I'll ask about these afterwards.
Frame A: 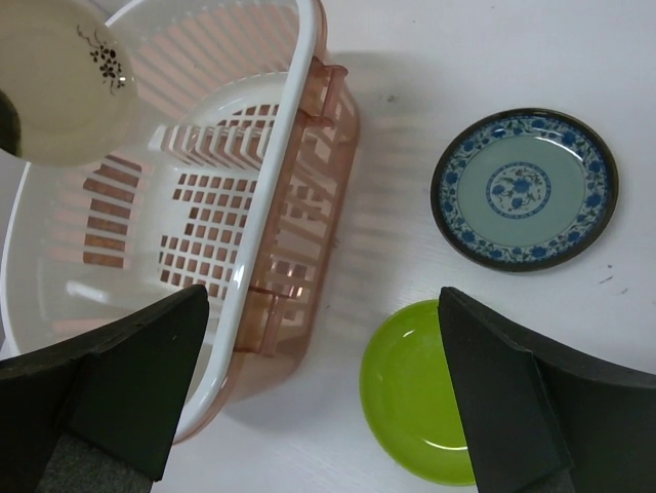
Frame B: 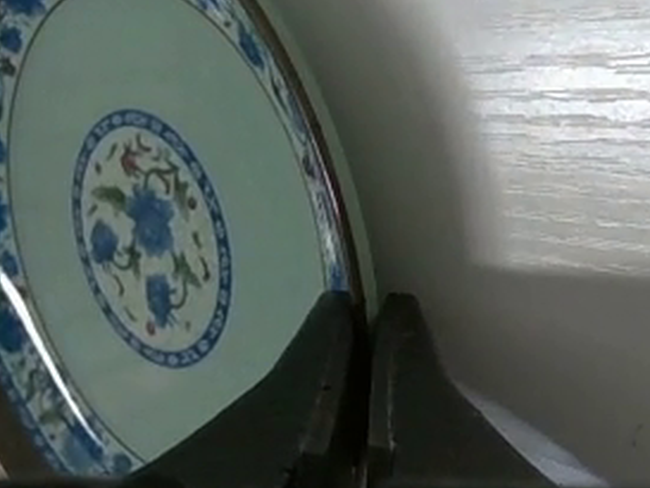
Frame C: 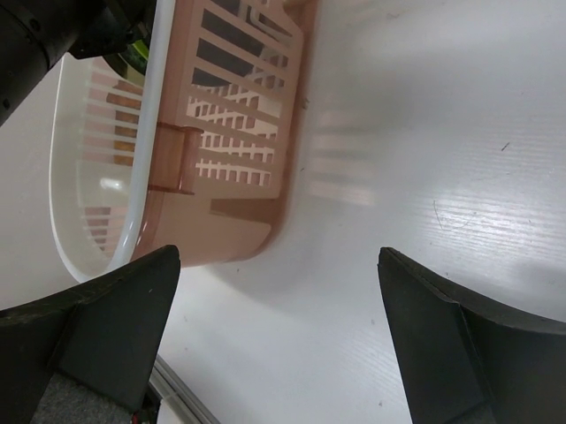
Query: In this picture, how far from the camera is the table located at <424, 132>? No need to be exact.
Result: Around 0.26 m
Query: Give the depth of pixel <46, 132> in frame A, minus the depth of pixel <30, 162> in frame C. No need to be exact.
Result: -0.30 m
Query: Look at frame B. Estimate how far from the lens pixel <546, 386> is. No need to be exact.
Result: Around 0.13 m
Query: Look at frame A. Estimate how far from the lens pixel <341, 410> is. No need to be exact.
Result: Around 0.39 m
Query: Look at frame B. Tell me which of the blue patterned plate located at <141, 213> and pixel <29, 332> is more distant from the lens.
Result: Pixel <29, 332>
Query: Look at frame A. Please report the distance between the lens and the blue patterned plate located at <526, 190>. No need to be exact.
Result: Around 0.36 m
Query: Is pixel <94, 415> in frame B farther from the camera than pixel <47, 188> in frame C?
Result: No
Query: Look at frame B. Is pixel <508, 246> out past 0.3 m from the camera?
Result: No
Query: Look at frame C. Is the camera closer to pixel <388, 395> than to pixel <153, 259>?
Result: No
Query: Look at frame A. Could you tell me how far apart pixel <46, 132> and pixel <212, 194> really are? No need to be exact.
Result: Around 0.19 m
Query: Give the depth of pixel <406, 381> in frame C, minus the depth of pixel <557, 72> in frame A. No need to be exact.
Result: -0.26 m
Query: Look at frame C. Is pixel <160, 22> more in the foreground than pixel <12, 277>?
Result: Yes
